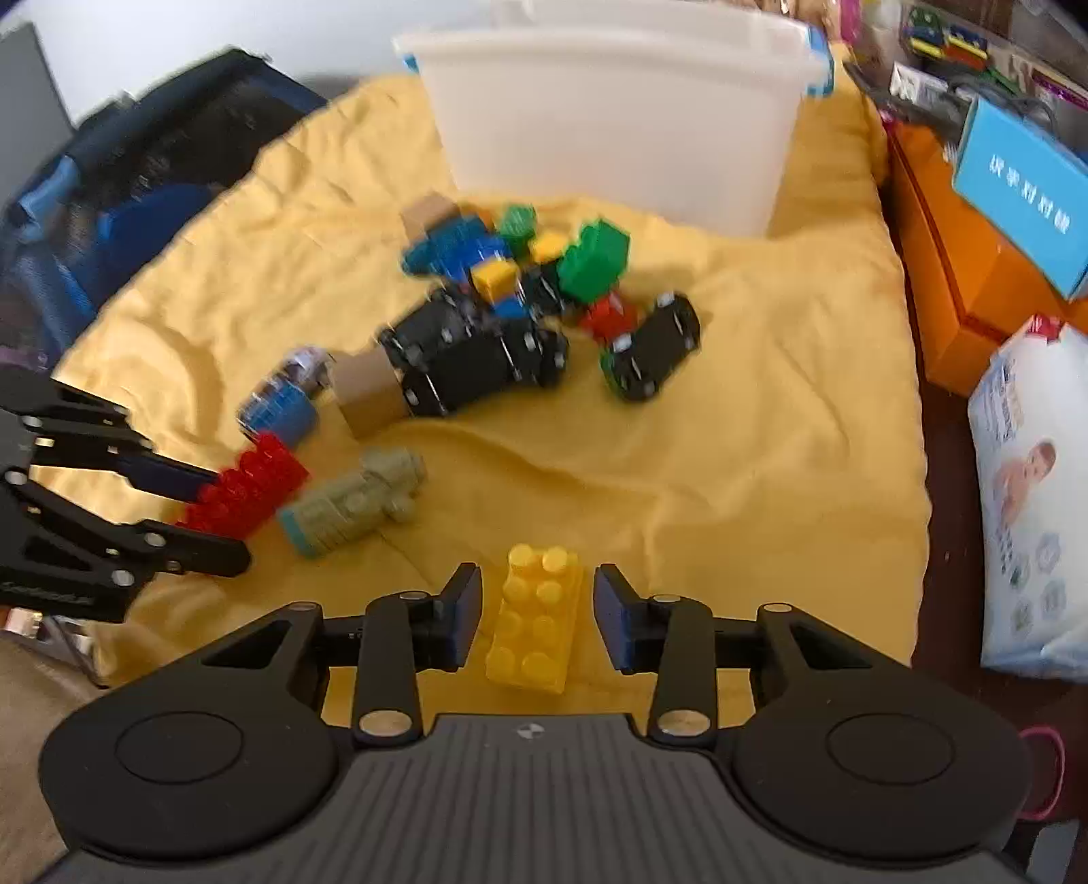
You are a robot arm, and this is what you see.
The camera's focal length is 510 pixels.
Prompt: Taking the yellow cloth seen at (782, 477) as reference, does the white bin seen at (612, 137) lie to the right or left of it in the picture?
Response: Left.

Prompt: Which is it for the white bin seen at (612, 137) to reach the yellow brick seen at (534, 619): farther from the camera, or closer to it?
Response: Closer.

Prompt: Given a 0.05 metres finger opening, is the yellow brick seen at (534, 619) too wide? True or false?
Response: False.

Prompt: Is the yellow cloth seen at (782, 477) on the right-hand or left-hand side of the yellow brick seen at (534, 619) in this picture?
Response: Right.

